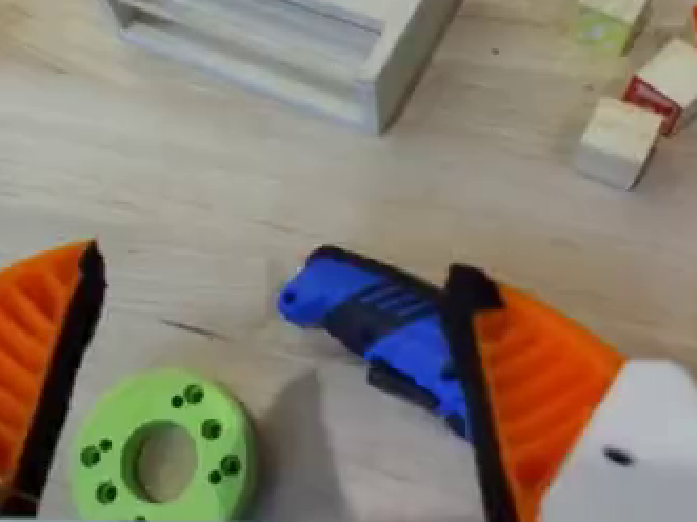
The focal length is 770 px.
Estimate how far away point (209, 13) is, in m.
0.44
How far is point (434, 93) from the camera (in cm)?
42.8
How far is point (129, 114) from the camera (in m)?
0.46
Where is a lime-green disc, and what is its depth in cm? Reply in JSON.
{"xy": [165, 398], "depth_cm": 37.1}
